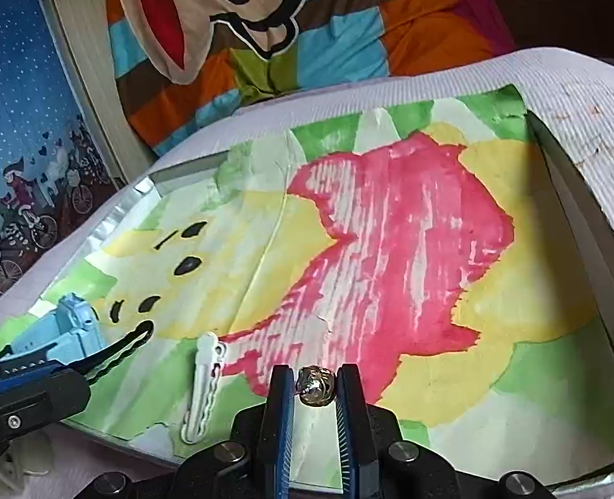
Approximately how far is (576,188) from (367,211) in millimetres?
128

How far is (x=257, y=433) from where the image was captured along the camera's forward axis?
0.282ft

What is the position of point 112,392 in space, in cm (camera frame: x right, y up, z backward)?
(-11.2, -8.0, -19.1)

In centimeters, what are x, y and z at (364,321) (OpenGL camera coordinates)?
(2.7, -3.3, -17.6)

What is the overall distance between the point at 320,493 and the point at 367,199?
7.15 inches

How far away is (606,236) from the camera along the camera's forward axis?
13.1 centimetres

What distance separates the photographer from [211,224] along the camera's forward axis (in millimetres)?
297

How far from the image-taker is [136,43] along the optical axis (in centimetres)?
114.9

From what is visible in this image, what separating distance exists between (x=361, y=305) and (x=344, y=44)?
106.6 centimetres

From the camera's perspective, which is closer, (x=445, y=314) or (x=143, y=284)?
(x=445, y=314)

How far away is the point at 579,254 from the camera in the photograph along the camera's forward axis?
154 mm

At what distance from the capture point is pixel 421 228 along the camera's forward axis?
21.5 cm

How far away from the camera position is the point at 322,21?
3.573ft

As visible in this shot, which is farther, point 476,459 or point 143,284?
point 143,284

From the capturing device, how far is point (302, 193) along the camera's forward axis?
28.1 cm

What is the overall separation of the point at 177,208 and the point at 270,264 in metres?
0.145

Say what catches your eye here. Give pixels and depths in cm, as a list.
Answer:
- small gold-and-silver bead-like trinket (315, 387): 11.4 cm
- white hair clip (200, 390): 17.0 cm

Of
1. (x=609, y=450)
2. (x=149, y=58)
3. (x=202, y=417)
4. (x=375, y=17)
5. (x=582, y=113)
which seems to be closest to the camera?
(x=609, y=450)
